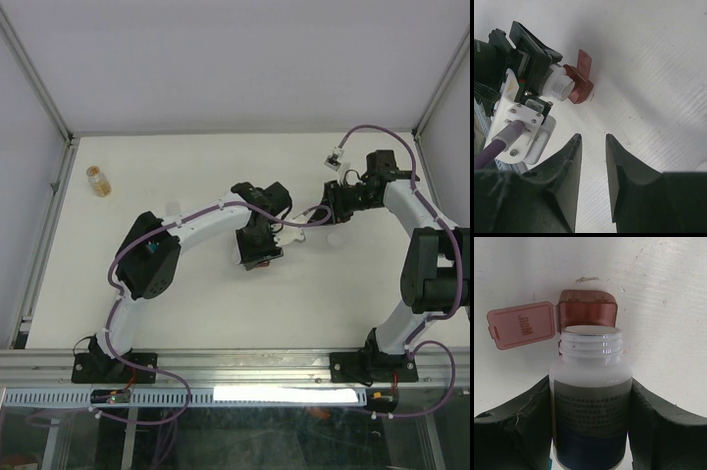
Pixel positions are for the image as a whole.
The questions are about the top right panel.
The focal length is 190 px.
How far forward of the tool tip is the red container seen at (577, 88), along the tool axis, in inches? 5 in forward.
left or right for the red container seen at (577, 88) Left.
